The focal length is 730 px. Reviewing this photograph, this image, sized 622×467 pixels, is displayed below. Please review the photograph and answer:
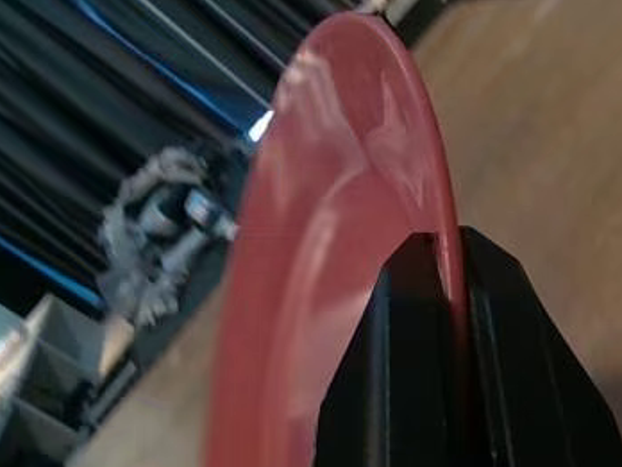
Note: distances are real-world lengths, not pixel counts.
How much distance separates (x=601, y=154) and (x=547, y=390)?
0.274 m

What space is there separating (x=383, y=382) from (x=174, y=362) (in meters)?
0.678

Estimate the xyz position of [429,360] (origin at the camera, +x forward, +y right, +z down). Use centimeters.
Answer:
(7.5, 1.2, 1.3)

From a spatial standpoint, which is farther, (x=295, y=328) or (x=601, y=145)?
(x=601, y=145)

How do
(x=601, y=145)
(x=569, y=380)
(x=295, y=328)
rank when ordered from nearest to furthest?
(x=569, y=380) < (x=295, y=328) < (x=601, y=145)

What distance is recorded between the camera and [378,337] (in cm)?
7.9

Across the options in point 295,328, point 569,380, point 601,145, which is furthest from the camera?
point 601,145

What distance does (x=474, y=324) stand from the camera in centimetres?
8.1

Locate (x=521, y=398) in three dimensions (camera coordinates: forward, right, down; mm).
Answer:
(71, 21, 16)

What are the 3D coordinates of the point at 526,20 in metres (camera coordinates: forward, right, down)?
(0.504, 0.158, -0.156)

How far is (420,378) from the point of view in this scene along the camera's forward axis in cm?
7.3

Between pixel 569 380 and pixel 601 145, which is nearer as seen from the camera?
pixel 569 380

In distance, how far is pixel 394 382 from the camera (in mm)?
73

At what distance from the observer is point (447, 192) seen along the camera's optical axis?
95 millimetres

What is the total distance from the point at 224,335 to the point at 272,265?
31 millimetres

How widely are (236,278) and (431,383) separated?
168mm

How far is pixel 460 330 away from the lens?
8.2 centimetres

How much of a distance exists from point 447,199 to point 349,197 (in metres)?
0.101

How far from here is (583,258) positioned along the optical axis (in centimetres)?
29.0

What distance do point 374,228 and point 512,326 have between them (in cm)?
10.6

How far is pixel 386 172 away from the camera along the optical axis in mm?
171

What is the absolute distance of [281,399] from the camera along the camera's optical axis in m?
0.221
